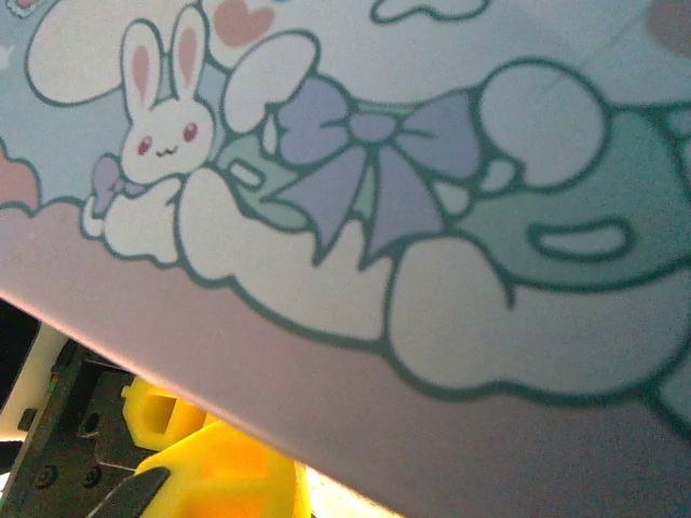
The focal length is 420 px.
From the lens, the spot at <183, 491> is about 0.057 m away.
From the lens, the spot at <251, 488> is about 0.059 m away.
From the lens, the spot at <296, 481> is about 0.059 m away.
From the lens, the spot at <87, 357> is about 0.153 m away.
The distance from the spot at <87, 357> to the spot at <183, 491> is 0.120 m.
